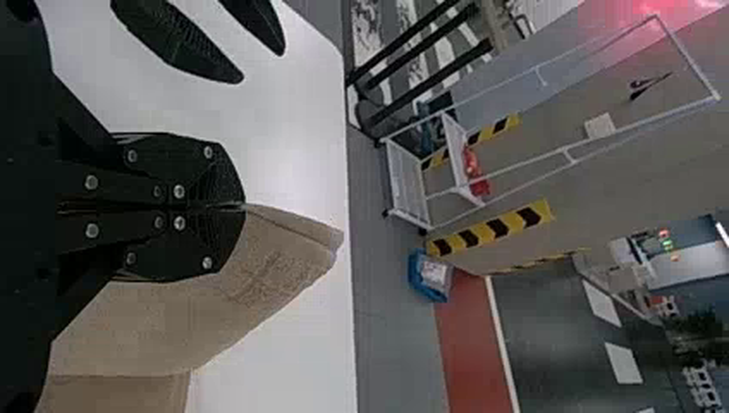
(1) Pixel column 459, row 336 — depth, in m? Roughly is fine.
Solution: roughly 2.40 meters
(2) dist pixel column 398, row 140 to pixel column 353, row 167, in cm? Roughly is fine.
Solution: roughly 60 centimeters
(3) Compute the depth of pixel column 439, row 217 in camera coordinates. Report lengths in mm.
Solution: roughly 2428 millimeters
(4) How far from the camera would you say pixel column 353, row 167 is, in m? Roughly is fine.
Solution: roughly 2.18 meters
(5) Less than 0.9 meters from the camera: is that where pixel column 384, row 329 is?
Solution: no
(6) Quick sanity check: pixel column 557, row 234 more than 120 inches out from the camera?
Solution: no
